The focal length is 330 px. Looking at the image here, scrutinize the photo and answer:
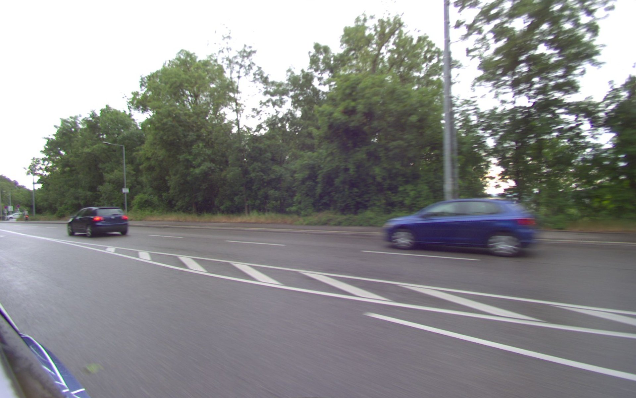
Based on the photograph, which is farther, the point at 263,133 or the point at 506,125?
the point at 263,133

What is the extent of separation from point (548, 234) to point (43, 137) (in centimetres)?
5777

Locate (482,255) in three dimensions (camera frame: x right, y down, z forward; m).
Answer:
(4.25, 1.40, 8.28)

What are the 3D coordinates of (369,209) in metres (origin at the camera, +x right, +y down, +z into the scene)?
(2.97, 0.59, 17.34)

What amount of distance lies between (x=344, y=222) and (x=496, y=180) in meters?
7.05

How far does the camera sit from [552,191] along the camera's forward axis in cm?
1291

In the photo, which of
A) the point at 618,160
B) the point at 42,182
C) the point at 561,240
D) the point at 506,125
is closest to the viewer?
the point at 561,240

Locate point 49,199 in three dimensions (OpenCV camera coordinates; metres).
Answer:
(-38.42, 0.26, 48.27)

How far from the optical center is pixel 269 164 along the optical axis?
23.3 m

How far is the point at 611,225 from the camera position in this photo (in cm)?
1116

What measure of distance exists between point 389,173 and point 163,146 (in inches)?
767

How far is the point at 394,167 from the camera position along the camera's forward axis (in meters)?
16.8

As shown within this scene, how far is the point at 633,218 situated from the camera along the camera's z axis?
1291 cm

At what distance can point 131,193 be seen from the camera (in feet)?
124

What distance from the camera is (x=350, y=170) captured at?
1718 cm

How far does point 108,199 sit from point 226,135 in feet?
73.3

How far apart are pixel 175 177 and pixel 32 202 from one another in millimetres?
42638

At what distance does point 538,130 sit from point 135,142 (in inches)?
1700

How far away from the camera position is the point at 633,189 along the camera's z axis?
39.2ft

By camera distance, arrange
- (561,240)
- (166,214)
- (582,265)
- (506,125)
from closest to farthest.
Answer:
(582,265), (561,240), (506,125), (166,214)

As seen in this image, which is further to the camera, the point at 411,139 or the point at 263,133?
the point at 263,133

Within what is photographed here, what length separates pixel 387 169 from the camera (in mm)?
16834

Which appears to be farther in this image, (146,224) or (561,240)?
(146,224)
